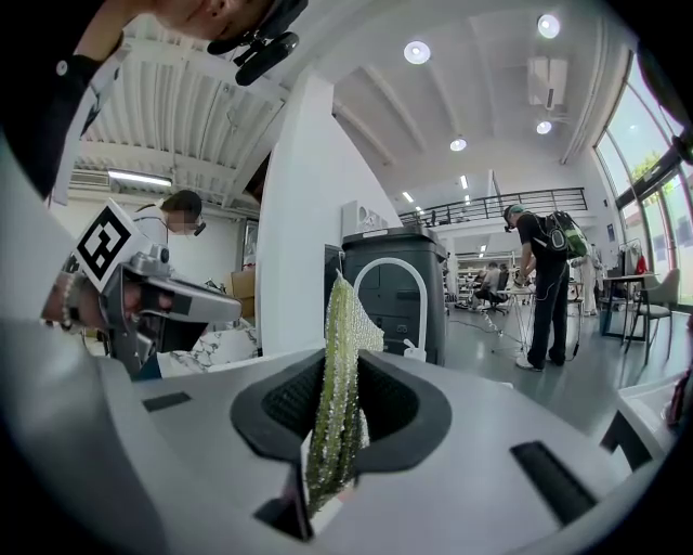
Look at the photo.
The distance from the spot at (313, 128) to the scrubber at pixel (337, 379) is 1135 mm.
A straight line from the spot at (309, 197) to the spot at (444, 216) would be 6167 mm long.
The vector from the spot at (351, 368) to the spot at (405, 278) has a length of 716 mm.
Relative to the camera, the spot at (351, 368) sits at a depth of 86 mm.
Measured in 3D, the distance from the spot at (209, 198) to the spot at (231, 194) is 734 mm.
The camera sees the spot at (405, 278) at a depth of 746 mm.
Seen from the camera, the scrubber at pixel (337, 379) lies at a depth of 79 mm.
